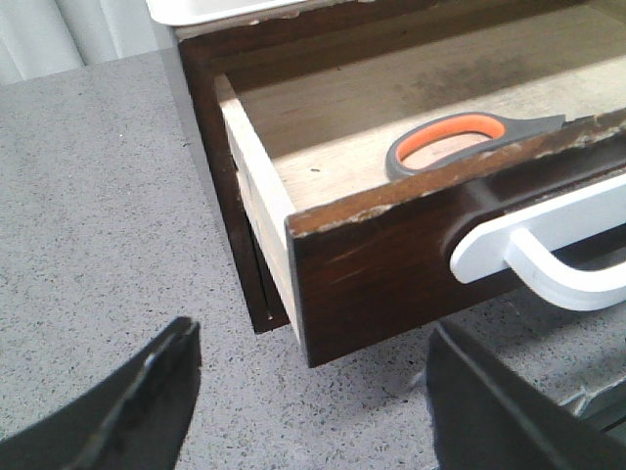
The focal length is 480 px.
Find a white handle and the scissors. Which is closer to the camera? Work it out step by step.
White handle: pixel (505, 242), depth ≈ 16.6 cm
Scissors: pixel (503, 131), depth ≈ 27.1 cm
Depths: 16.6 < 27.1
Closer to the camera: white handle
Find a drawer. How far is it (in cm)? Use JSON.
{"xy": [357, 244], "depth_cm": 14.4}
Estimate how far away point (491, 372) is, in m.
0.09
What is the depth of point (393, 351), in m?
0.31
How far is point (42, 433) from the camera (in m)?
0.07
